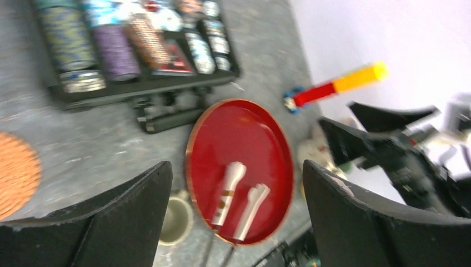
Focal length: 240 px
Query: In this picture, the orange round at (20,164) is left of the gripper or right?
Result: left
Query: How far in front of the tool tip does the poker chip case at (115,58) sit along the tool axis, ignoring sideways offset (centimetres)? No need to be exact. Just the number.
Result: 20
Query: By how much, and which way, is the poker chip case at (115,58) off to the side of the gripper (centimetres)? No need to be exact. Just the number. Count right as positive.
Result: -16
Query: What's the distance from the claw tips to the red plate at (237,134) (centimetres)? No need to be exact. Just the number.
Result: 38
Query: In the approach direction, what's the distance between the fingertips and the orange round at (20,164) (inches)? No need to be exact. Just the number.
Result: 3
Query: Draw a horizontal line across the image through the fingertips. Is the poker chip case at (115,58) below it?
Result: no
